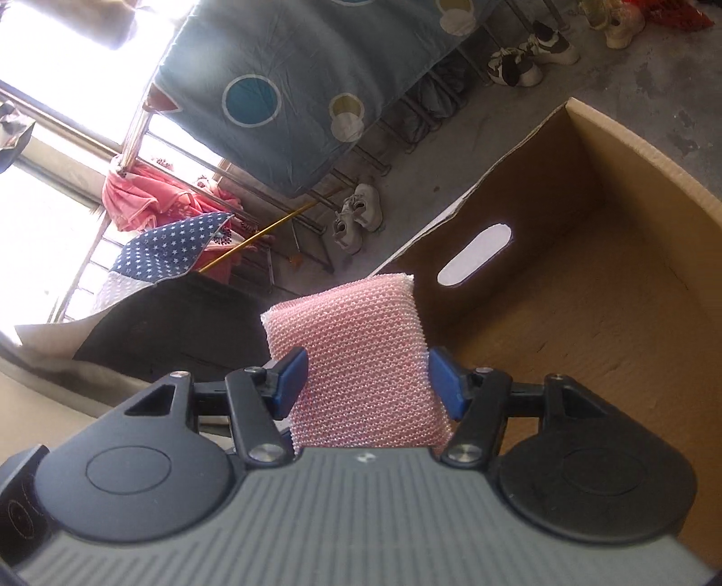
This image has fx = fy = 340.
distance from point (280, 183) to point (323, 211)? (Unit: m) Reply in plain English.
About 0.30 m, straight-line.
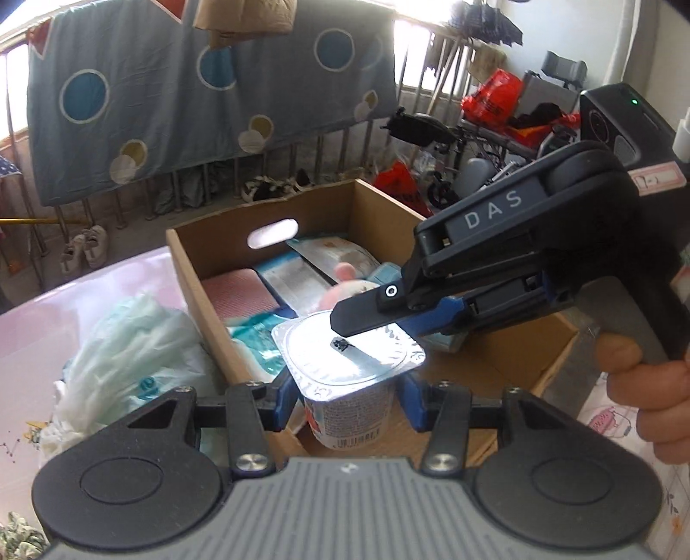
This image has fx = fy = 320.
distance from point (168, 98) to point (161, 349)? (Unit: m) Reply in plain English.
About 1.22 m, straight-line.
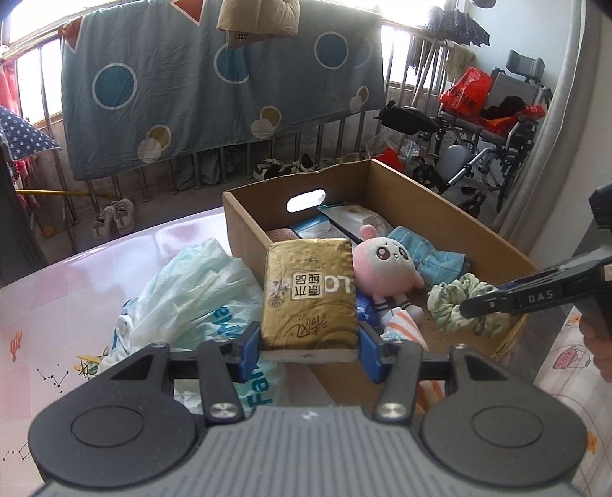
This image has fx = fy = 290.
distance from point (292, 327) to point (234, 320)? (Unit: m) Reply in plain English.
About 0.14 m, straight-line.
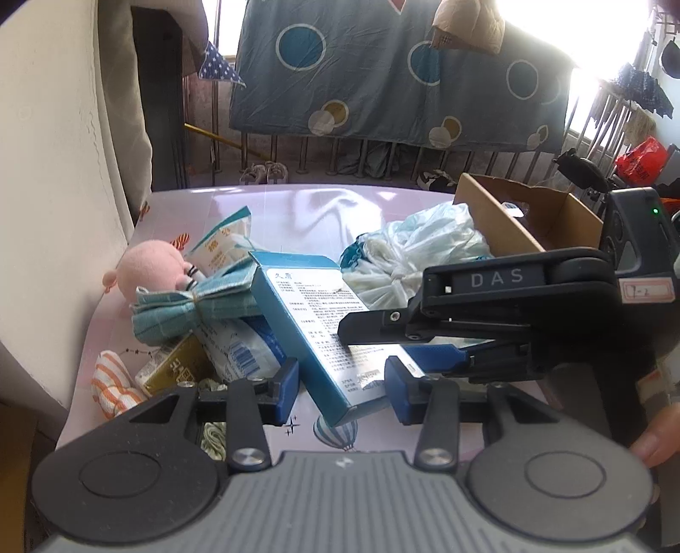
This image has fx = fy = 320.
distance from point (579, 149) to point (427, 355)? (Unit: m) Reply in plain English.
About 2.18 m, straight-line.
